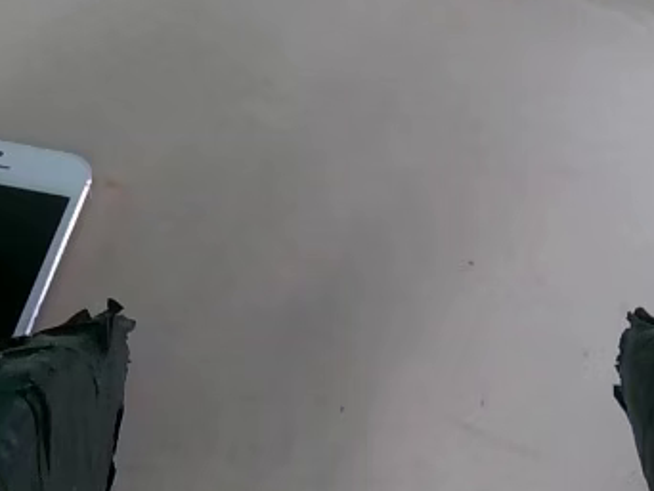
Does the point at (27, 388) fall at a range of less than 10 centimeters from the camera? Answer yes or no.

Yes

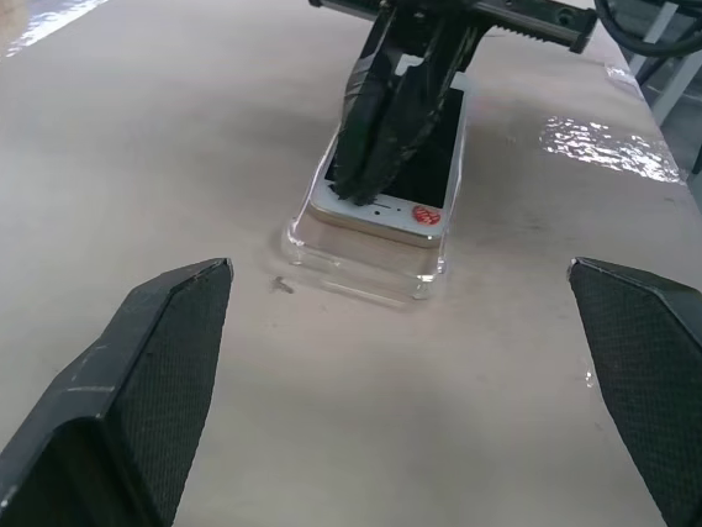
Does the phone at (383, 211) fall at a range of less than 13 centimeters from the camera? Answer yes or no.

No

